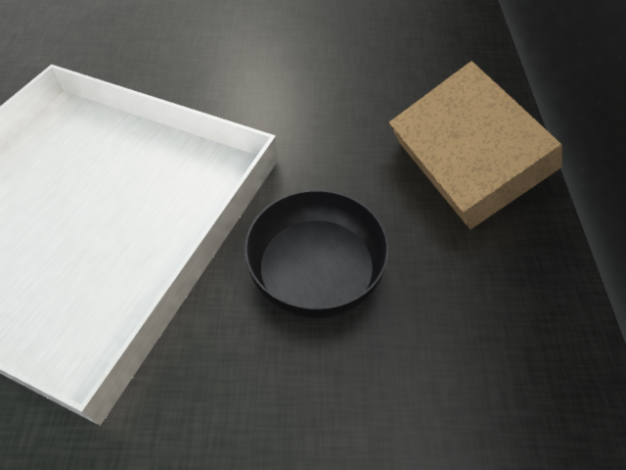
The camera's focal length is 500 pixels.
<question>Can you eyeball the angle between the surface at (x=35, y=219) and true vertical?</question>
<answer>90 deg.</answer>
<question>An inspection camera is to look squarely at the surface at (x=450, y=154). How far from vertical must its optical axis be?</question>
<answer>27 deg.</answer>
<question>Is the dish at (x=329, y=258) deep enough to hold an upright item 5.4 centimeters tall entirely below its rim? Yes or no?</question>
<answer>No.</answer>
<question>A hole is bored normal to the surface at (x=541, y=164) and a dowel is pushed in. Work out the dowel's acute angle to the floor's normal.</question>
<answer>89 deg.</answer>
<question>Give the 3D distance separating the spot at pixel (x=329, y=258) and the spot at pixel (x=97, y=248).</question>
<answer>21.7 centimeters.</answer>
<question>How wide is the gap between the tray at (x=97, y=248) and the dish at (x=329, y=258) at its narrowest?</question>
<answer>3.1 centimeters.</answer>
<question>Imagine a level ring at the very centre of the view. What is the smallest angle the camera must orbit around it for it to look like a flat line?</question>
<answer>55 deg.</answer>
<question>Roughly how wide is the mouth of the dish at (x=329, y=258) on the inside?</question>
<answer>12.0 centimeters.</answer>
